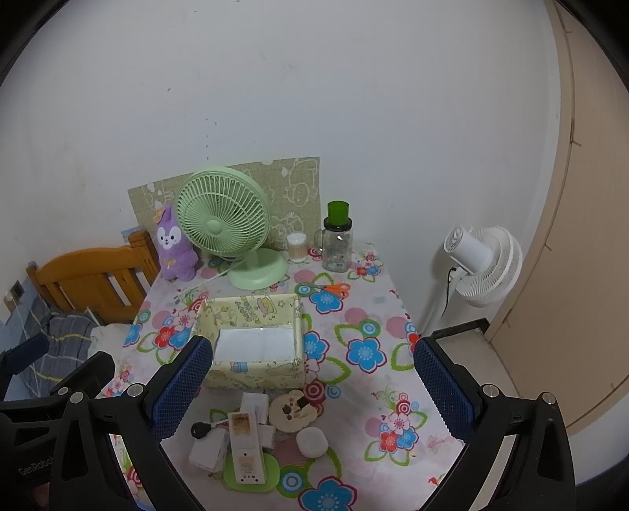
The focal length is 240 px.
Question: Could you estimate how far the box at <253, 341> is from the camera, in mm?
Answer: The depth is 483 mm.

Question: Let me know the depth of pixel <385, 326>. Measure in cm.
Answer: It's about 50.8 cm away.

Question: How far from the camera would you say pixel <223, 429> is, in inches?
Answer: Pixel <223, 429> sits about 12.0 in away.

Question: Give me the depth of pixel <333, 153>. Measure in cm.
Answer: 60.7 cm, roughly.

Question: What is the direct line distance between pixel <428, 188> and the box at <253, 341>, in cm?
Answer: About 68.2 cm, straight-line.

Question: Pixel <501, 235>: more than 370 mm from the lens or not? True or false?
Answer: True.

